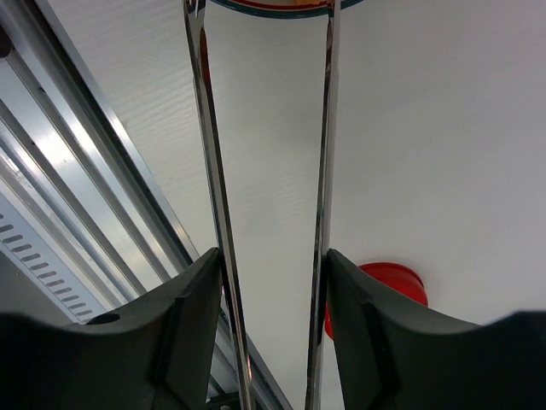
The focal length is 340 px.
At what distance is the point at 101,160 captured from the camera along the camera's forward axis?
0.800 feet

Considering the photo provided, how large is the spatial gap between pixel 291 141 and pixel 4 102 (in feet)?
0.634

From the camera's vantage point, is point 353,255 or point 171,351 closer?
point 171,351

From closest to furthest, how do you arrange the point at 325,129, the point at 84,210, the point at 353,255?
the point at 325,129 < the point at 84,210 < the point at 353,255

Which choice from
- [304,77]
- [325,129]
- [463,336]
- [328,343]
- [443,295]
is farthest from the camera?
[328,343]

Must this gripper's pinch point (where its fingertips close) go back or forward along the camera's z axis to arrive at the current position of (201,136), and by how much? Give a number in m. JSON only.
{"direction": "forward", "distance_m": 0.087}

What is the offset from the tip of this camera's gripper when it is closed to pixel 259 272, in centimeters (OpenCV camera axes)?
(-1.4, 4.0, 16.4)

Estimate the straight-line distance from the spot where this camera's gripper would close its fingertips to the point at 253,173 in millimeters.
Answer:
118

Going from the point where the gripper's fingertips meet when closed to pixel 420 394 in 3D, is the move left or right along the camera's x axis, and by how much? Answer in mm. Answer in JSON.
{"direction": "right", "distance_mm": 26}

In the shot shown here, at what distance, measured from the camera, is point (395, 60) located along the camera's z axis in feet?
0.711

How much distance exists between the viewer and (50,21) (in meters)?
0.198

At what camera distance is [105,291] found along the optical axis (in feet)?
1.026

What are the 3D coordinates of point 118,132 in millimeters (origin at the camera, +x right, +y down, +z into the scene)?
(-112, -54, 235)

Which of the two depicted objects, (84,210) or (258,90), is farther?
(84,210)

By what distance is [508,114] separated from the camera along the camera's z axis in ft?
0.791

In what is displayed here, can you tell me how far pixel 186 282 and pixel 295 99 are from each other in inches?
6.48

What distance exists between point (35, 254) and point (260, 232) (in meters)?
0.195

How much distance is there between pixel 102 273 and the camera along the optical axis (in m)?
0.301

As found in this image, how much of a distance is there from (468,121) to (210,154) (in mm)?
191

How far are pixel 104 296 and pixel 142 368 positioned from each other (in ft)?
0.973

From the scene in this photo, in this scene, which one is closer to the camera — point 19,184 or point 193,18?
point 193,18

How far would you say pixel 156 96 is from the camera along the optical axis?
0.221 meters

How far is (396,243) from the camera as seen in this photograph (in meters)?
0.303

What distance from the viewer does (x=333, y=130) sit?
24.1 centimetres

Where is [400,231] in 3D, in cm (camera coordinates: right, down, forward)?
(11.0, 2.0, 29.6)

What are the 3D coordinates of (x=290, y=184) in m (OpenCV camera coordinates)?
(0.011, -0.019, 0.263)

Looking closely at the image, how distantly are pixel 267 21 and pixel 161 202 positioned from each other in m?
0.156
